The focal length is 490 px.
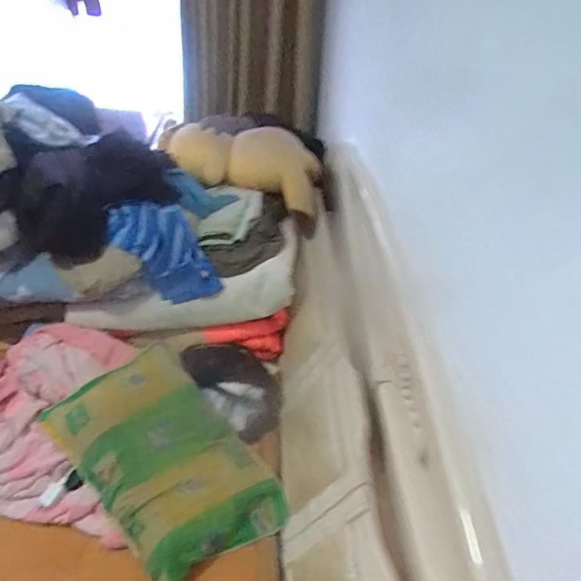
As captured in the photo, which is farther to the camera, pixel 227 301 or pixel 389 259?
pixel 389 259

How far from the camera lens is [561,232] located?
1.92 meters

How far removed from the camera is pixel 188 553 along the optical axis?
113.8cm

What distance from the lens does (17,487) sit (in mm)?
1232

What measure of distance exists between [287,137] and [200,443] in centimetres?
109.5

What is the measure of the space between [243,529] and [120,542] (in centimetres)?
29.5

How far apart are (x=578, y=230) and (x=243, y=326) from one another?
1.33 metres

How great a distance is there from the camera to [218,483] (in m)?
1.22

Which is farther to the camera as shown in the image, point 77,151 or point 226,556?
point 77,151

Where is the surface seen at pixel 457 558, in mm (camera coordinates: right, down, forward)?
(253, 405, 746)

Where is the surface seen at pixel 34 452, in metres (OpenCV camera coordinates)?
(-0.660, 0.417, 1.265)

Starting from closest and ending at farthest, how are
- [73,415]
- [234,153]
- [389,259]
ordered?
[73,415] → [234,153] → [389,259]

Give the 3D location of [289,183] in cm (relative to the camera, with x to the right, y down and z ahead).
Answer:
(-0.5, -39.7, 182.3)

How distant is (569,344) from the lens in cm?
180.9

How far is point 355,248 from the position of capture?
190.6 cm

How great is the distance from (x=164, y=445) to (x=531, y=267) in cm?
154.3

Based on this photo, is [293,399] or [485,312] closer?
[293,399]

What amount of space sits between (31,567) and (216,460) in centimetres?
48.2

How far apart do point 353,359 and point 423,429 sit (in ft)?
1.30

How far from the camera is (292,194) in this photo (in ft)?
6.11

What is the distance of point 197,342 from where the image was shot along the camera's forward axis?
60.65 inches

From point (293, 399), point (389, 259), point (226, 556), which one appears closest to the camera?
point (226, 556)

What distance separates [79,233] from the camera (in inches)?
56.80
